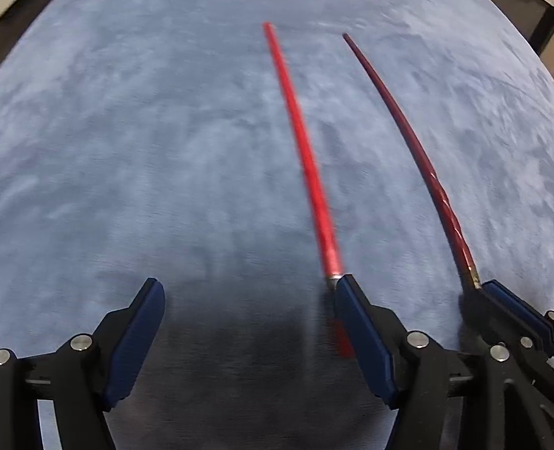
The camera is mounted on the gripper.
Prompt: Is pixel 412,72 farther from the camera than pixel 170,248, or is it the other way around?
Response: pixel 412,72

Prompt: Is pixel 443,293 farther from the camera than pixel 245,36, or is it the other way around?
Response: pixel 245,36

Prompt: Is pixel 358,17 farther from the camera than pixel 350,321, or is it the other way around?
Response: pixel 358,17

